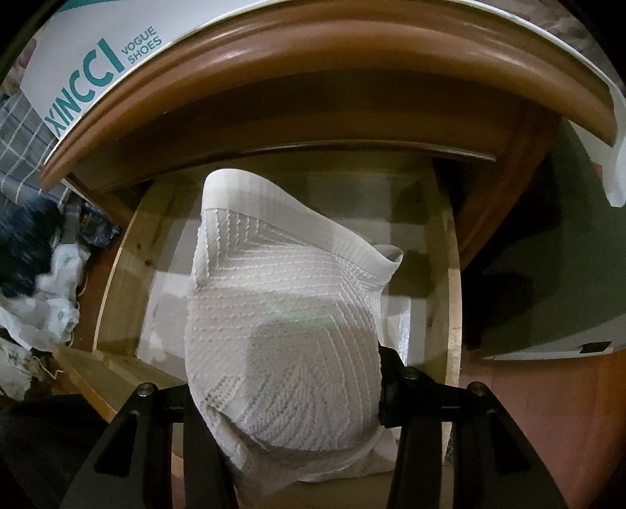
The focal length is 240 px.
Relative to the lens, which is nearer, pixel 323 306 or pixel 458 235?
pixel 323 306

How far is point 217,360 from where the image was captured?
0.211 ft

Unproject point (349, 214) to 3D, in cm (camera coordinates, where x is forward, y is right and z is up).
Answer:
(26.1, 4.1, 5.8)

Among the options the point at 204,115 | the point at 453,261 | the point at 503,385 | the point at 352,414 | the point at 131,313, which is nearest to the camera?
the point at 352,414

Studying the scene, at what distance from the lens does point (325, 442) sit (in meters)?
0.062

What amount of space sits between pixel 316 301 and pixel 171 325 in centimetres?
25.4

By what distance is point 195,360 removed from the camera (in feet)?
0.207

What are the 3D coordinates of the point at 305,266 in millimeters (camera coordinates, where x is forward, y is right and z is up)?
(89, -3, 0)

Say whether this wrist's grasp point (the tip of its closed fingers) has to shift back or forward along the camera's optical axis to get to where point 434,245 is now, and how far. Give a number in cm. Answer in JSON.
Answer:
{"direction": "forward", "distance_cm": 6.3}

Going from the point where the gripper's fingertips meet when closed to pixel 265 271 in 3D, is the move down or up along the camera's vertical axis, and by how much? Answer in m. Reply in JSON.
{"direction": "up", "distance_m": 0.035}

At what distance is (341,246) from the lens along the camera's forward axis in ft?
0.361

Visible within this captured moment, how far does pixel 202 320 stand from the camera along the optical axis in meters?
0.069

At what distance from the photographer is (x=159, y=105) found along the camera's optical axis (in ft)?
0.216

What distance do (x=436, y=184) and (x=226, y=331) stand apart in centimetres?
19.5

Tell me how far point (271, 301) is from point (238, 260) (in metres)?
0.019

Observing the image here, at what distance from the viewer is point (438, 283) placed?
17.4cm

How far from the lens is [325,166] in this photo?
0.917ft

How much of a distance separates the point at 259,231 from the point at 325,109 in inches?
2.70

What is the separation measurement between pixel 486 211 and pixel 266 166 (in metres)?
0.256

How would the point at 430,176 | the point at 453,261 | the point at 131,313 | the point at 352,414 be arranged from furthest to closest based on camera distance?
1. the point at 131,313
2. the point at 430,176
3. the point at 453,261
4. the point at 352,414

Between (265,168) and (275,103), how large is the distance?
21.0 centimetres

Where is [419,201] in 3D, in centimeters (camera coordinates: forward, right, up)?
(25.1, 12.3, 7.4)

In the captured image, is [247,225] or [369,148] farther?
[369,148]

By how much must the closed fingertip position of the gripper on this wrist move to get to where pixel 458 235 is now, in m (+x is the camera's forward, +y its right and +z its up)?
(0.049, 0.124, 0.063)

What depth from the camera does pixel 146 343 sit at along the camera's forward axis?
251mm

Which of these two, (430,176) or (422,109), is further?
(430,176)

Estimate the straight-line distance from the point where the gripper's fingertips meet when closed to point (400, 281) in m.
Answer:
0.127
